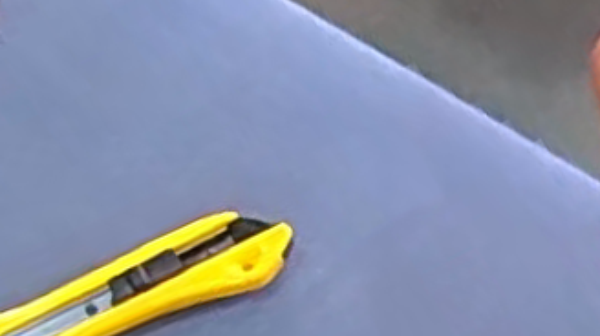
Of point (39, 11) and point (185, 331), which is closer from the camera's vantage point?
point (185, 331)

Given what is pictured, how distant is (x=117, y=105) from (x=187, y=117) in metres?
0.038

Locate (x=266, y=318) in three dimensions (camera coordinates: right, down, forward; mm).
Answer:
(-15, 66, 529)

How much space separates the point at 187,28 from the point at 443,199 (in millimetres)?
167

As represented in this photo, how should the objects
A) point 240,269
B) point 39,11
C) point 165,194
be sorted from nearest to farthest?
point 240,269
point 165,194
point 39,11

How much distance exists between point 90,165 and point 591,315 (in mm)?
243

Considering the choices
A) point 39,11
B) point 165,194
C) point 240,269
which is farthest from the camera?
point 39,11

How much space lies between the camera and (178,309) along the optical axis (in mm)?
518

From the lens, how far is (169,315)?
0.523m

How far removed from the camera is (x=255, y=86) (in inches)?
23.93

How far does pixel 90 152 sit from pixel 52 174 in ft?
0.073

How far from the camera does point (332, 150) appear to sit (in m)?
0.584

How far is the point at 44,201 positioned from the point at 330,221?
0.454 feet

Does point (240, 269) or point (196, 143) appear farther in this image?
point (196, 143)

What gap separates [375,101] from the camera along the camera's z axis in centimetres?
59.8

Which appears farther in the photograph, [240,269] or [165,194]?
[165,194]

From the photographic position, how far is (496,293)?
0.536m

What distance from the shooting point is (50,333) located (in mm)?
511

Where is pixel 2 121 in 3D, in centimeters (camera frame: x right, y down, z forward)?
(-15.2, -2.4, 60.3)

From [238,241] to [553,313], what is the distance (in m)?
0.138

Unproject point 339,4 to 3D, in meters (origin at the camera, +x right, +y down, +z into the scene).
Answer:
(0.057, -0.236, 1.738)

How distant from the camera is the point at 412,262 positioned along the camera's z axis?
0.550 metres

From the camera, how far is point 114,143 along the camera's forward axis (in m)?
0.595
